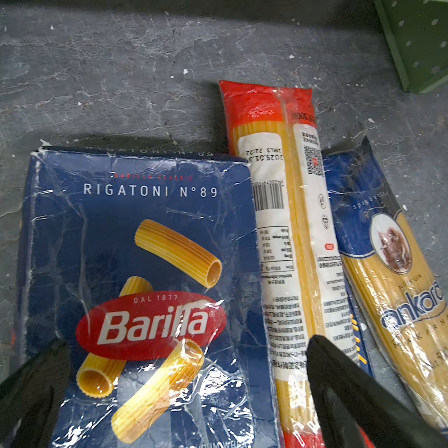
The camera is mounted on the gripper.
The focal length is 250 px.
### If this photo were mirrored left to right, would the yellow spaghetti pack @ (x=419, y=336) end up on the right half?
no

### Turning the photo 90 degrees so its left edge becomes the bottom, would the yellow spaghetti pack be below or above the gripper?
above

